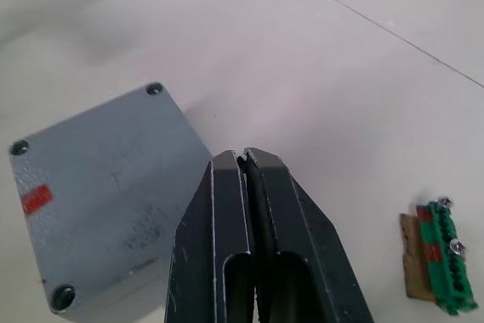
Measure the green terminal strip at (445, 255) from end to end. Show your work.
True span ≈ 4.7 cm
Edges: (433, 201), (458, 312)
Span in pixels = √((458 - 433)² + (312 - 201)²) = 114 px
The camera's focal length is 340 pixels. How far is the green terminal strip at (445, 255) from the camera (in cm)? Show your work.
Depth = focal length × true span / span in pixels = 340 × 4.7 / 114 = 14.0 cm
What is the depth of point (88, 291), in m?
0.100
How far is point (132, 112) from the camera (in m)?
0.139
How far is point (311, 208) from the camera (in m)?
0.070
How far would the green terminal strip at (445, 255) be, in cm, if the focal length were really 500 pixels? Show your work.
Depth = focal length × true span / span in pixels = 500 × 4.7 / 114 = 20.6 cm
